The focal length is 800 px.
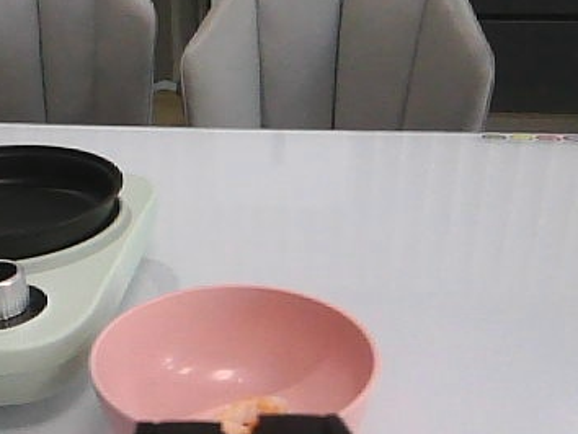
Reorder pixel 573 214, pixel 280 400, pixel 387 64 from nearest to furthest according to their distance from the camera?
pixel 280 400
pixel 573 214
pixel 387 64

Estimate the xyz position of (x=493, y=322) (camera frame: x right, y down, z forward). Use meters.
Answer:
(0.129, 0.067, 0.522)

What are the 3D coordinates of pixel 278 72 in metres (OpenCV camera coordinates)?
(-0.018, -0.236, 1.336)

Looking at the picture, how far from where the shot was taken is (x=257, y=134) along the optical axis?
892 millimetres

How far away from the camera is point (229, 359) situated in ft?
1.377

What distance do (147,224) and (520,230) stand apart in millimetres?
306

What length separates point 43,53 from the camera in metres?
1.756

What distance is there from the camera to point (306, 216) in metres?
0.679

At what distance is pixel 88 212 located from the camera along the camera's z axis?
1.536 ft

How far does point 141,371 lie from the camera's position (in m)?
0.389

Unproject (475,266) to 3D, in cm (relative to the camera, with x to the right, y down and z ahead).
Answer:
(13.5, 3.7, 59.8)

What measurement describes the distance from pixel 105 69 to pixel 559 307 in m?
1.371

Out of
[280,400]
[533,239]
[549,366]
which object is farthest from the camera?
[533,239]

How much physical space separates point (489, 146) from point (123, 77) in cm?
104.5

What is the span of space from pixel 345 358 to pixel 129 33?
1.403m

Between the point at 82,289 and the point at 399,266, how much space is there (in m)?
0.258

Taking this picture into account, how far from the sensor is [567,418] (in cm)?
42.9

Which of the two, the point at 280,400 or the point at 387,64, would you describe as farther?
the point at 387,64

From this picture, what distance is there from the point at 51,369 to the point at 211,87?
0.938m

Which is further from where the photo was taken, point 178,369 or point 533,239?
point 533,239

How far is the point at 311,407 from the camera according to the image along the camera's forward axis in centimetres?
39.8

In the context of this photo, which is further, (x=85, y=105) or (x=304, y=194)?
(x=85, y=105)

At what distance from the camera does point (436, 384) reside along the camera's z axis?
45.5cm
